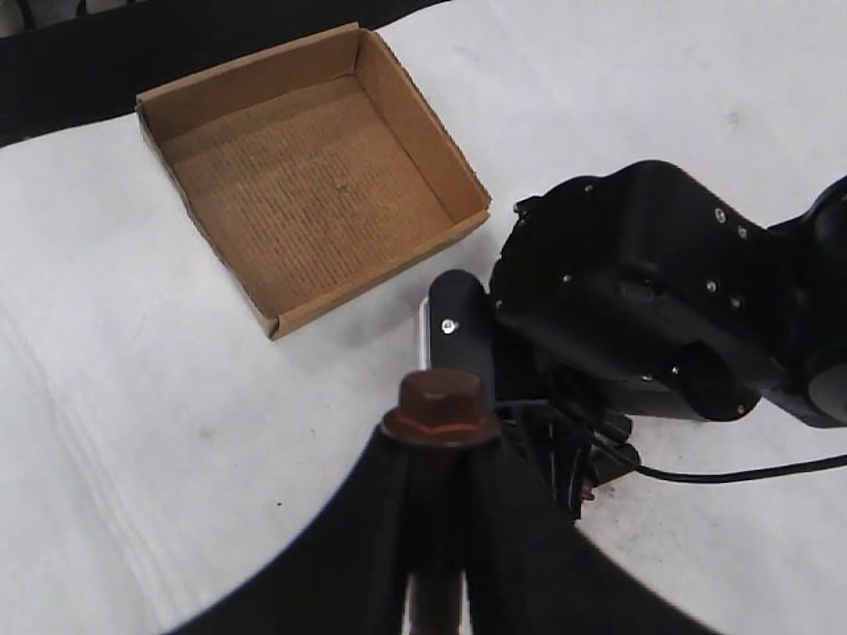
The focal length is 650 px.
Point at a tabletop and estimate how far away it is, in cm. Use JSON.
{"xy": [158, 435], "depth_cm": 34.3}
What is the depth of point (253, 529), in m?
0.341
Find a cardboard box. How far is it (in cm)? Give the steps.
Location: (312, 184)
Opposite edges: (253, 54), (382, 280)
Apparent size = sqrt((382 - 253)^2 + (280 - 54)^2) = 260 px
Real size ≈ 15.8 cm
Depth = focal length * real size / apparent size = 650 * 15.8 / 260 = 39.5 cm
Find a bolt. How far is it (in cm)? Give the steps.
Location: (442, 404)
Opposite edges: (395, 408), (487, 408)
Apparent size = 487 - 395 = 92 px
Real size ≈ 1.6 cm
Depth = focal length * real size / apparent size = 650 * 1.6 / 92 = 11.3 cm
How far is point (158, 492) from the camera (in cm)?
33.4
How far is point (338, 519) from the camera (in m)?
0.083
